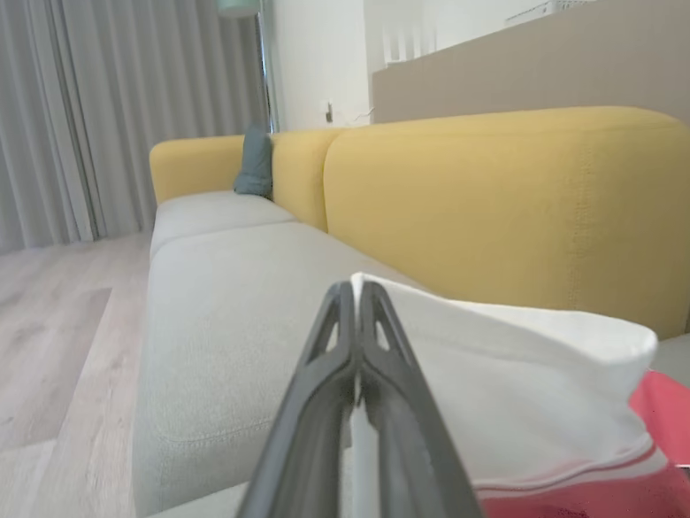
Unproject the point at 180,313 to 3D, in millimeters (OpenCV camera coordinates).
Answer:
(-314, 103, 829)

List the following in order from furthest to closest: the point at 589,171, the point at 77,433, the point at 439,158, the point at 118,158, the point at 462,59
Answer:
the point at 118,158, the point at 462,59, the point at 77,433, the point at 439,158, the point at 589,171

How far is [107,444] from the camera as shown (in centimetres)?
101.6

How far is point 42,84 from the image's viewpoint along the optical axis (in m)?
2.974

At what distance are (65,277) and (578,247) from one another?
8.424 ft

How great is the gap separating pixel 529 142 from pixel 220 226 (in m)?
1.152

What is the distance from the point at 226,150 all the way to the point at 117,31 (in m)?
1.445

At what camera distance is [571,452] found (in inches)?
5.73

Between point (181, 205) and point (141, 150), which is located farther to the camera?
point (141, 150)

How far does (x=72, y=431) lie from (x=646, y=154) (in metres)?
1.331

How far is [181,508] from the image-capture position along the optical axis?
39.6cm

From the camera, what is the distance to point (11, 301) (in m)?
2.061

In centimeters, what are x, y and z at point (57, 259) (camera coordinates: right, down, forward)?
(-184.5, 0.0, 277.9)

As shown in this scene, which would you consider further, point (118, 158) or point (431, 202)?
point (118, 158)

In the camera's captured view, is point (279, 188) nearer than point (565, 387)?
No

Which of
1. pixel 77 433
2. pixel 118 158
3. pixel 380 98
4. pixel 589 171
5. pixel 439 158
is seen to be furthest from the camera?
pixel 118 158

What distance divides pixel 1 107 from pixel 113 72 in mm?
777

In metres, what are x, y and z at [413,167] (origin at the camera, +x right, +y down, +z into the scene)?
(0.155, -0.206, 0.973)

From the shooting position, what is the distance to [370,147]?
1.217 m

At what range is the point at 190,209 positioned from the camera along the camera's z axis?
1981mm

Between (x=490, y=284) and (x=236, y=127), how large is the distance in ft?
10.424

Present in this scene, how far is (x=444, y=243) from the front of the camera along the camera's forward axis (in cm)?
88.6

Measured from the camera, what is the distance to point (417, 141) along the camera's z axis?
98.5 centimetres
